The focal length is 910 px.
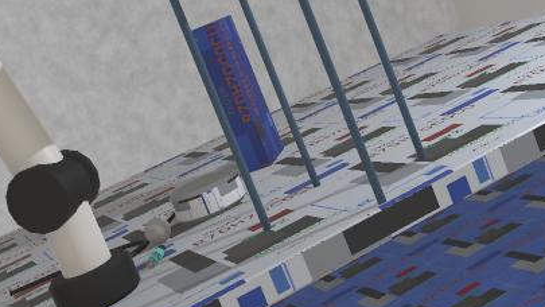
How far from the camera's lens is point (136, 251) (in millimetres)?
992

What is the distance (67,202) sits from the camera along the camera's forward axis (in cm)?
81.3

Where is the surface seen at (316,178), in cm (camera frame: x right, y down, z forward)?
(4.7, 2.6, 96.6)

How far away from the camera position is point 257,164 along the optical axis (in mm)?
1190

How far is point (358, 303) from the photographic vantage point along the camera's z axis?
2.900 metres

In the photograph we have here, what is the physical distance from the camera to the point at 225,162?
53.43 inches

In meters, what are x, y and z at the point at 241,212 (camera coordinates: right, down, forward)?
(-0.034, 0.064, 0.994)

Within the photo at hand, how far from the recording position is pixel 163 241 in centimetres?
99.3

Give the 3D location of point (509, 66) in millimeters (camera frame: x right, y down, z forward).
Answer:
(317, -116, 1198)

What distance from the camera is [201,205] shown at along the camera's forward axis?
102.2 centimetres

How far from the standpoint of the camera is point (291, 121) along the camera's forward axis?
37.57 inches

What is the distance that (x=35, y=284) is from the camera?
3.430ft
